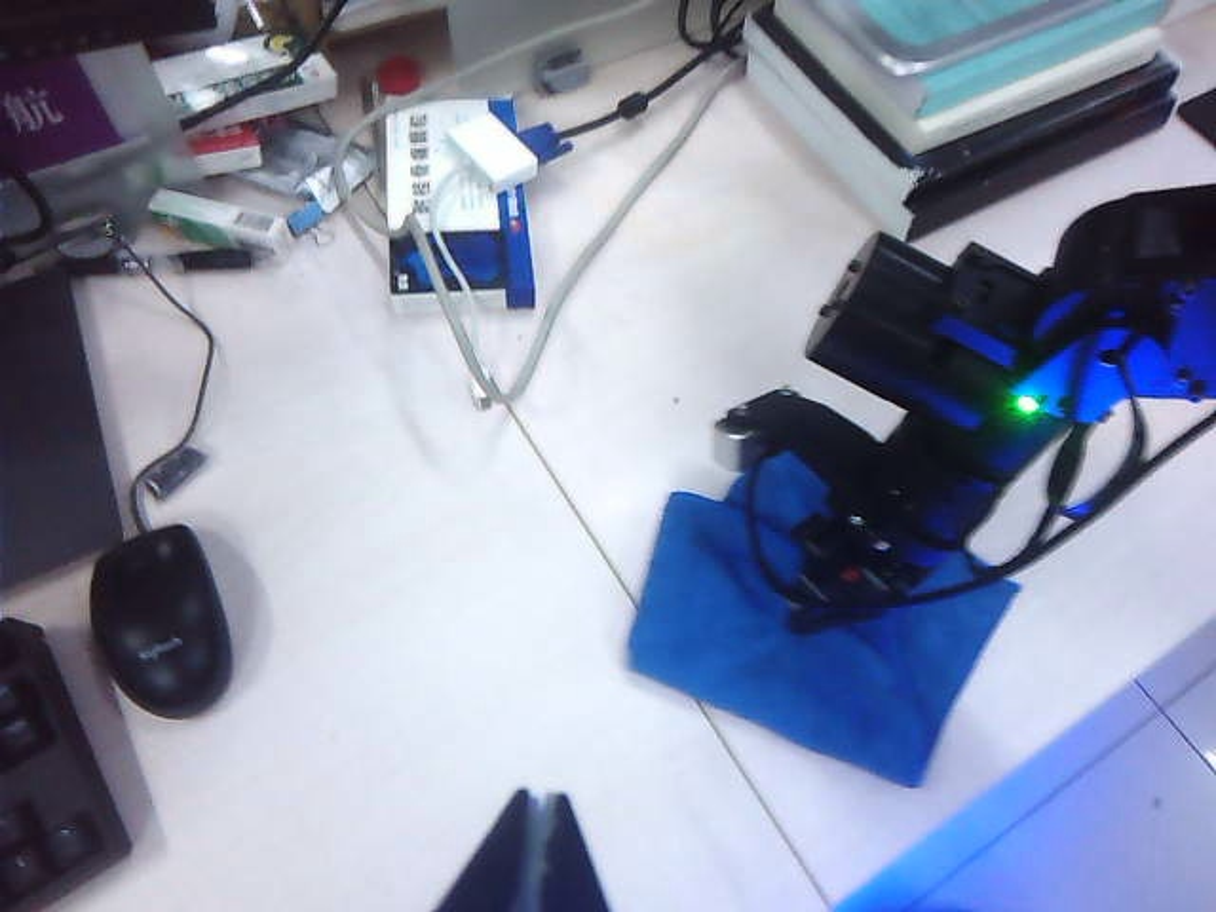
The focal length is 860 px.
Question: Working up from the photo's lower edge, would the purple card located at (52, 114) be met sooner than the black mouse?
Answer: No

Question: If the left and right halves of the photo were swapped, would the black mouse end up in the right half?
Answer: Yes

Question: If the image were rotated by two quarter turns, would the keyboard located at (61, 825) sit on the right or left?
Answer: Right

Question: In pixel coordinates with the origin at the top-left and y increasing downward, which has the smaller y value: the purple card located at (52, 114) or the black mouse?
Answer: The purple card

